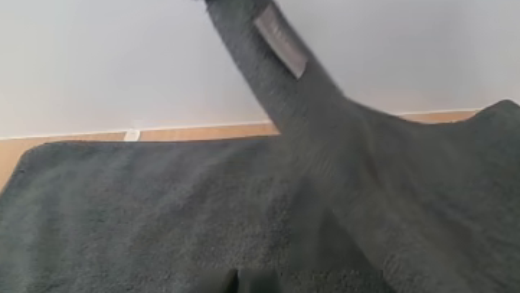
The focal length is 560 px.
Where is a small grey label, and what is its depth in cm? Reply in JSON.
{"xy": [277, 32], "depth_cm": 25.3}
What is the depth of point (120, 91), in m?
0.48
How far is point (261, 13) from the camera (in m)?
0.25
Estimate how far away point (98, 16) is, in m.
0.45
